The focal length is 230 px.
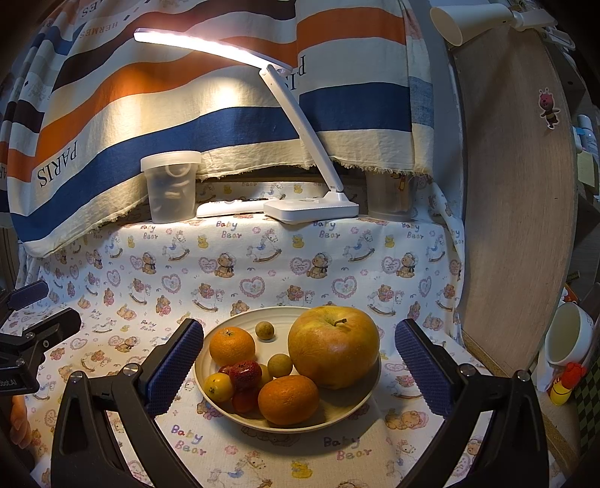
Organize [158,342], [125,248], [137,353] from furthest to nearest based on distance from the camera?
[125,248] > [158,342] > [137,353]

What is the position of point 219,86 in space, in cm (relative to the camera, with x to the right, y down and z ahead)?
(-12.7, -26.3, 27.8)

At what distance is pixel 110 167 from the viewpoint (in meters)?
0.244

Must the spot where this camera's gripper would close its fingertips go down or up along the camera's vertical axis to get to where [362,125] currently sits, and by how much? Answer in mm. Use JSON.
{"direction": "up", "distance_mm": 197}

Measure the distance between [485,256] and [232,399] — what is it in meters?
0.356

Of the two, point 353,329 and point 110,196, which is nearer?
point 353,329

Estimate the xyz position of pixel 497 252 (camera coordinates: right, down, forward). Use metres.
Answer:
(0.268, -0.001, 0.228)

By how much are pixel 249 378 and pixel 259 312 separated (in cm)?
14.2

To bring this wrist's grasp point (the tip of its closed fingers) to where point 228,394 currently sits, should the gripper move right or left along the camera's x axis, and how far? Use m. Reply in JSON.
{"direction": "left", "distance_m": 0.060}

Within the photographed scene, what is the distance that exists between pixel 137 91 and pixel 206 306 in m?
0.377

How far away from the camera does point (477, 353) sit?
0.237m

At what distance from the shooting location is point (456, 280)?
0.999 ft

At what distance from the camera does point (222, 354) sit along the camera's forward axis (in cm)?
20.7

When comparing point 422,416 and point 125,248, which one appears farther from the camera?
point 125,248

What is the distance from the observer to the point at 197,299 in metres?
0.323

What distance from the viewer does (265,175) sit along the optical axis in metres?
0.415

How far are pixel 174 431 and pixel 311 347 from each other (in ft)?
0.489

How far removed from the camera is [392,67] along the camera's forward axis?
0.202 m

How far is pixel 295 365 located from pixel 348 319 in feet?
0.214

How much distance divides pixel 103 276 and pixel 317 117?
0.449 metres

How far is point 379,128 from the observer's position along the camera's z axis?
0.241 metres

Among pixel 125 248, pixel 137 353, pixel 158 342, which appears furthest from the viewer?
pixel 125 248

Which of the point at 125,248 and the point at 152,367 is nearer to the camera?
the point at 152,367

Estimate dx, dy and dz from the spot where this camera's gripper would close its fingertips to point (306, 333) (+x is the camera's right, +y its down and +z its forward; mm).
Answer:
(4, 30, 56)

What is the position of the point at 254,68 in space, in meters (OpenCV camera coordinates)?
(-0.075, -0.305, 0.286)

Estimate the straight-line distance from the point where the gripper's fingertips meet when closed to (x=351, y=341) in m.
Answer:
0.066

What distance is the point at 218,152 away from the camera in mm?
321
